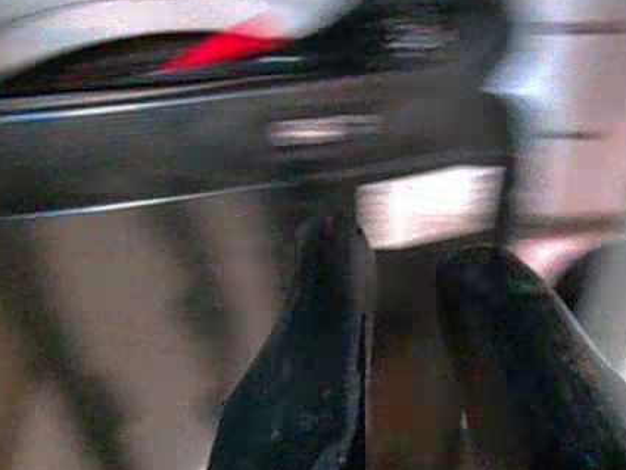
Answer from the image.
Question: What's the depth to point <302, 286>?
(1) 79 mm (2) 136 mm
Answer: (1)

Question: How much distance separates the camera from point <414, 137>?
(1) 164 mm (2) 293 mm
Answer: (2)

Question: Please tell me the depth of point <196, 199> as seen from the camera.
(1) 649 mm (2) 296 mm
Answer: (2)

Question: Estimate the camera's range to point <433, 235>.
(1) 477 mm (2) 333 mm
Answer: (2)

